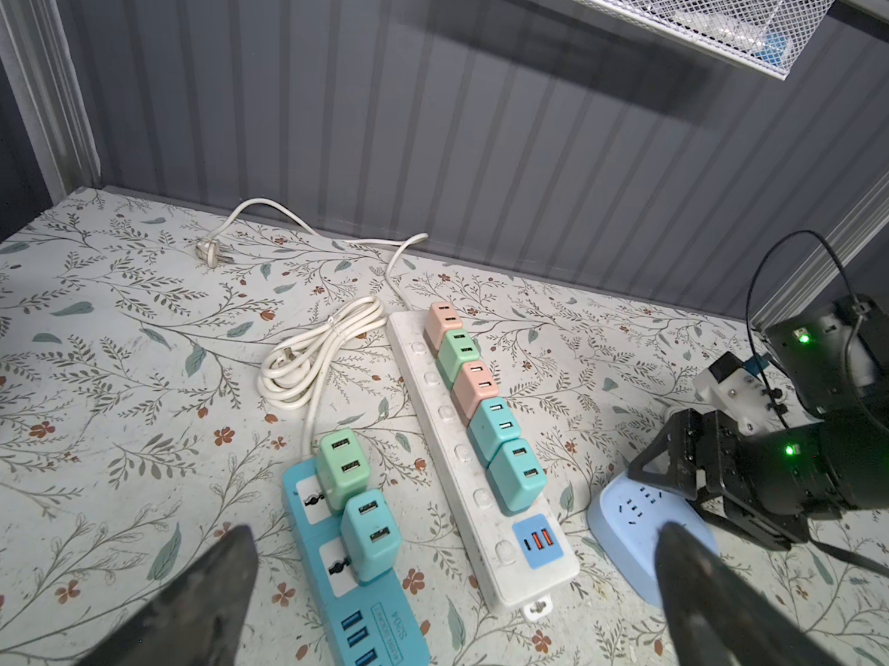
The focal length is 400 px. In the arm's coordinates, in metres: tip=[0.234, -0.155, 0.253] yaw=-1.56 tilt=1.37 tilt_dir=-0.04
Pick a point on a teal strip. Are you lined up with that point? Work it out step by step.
Teal strip: pixel (395, 636)
Where the gripper would land if lowered vertically: below the image
Gap right in the image: about 0.023 m
Gap up in the image: about 0.042 m
Image right, in the arm's axes = (cos(yaw), sin(yaw)) = (cos(-1.56), sin(-1.56)) = (0.011, -1.000)
Image up, in the arm's axes = (-sin(yaw), cos(yaw)) = (1.000, 0.011)
Move = gap right * image right + gap up * image up = 0.023 * (0.011, -1.000) + 0.042 * (1.000, 0.011) = (0.042, -0.023) m
Goal = tip + move = (0.234, -0.155) + (0.042, -0.023) = (0.276, -0.178) m
Distance to move = sqrt(0.042^2 + (-0.023)^2) = 0.048 m
Lined up (within 0.02 m)? 0.048 >= 0.02, so no
